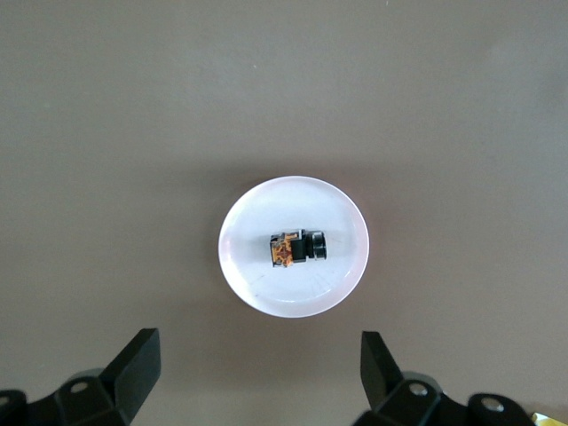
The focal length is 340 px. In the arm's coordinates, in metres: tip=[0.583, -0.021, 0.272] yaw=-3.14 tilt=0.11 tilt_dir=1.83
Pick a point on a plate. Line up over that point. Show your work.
Plate: pixel (261, 221)
Going straight down, the gripper lands at: (268, 214)
Gap right in the image ≈ -0.009 m
Gap up in the image ≈ -0.009 m
Image right, in the arm's axes = (cos(yaw), sin(yaw)) = (cos(-3.14), sin(-3.14)) = (-1.000, -0.002)
Image up, in the arm's axes = (-sin(yaw), cos(yaw)) = (0.002, -1.000)
Move = gap right · image right + gap up · image up = -0.009 · (-1.000, -0.002) + (-0.009) · (0.002, -1.000) = (0.009, 0.009) m
Target = tip + move = (0.583, -0.021) + (0.009, 0.009) = (0.592, -0.012) m
Length of the move = √(0.009² + 0.009²) = 0.013 m
Lined up before moving (within 0.02 m)? 0.013 < 0.02, so yes
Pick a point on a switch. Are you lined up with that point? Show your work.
Switch: pixel (296, 247)
Going straight down, the gripper lands at: (268, 214)
Gap right in the image ≈ 0.033 m
Gap up in the image ≈ -0.035 m
Image right, in the arm's axes = (cos(yaw), sin(yaw)) = (cos(-3.14), sin(-3.14)) = (-1.000, -0.002)
Image up, in the arm's axes = (-sin(yaw), cos(yaw)) = (0.002, -1.000)
Move = gap right · image right + gap up · image up = 0.033 · (-1.000, -0.002) + (-0.035) · (0.002, -1.000) = (-0.033, 0.035) m
Target = tip + move = (0.583, -0.021) + (-0.033, 0.035) = (0.550, 0.014) m
Length of the move = √((-0.033)² + 0.035²) = 0.048 m
Lined up (within 0.02 m)? 0.048 ≥ 0.02, so no
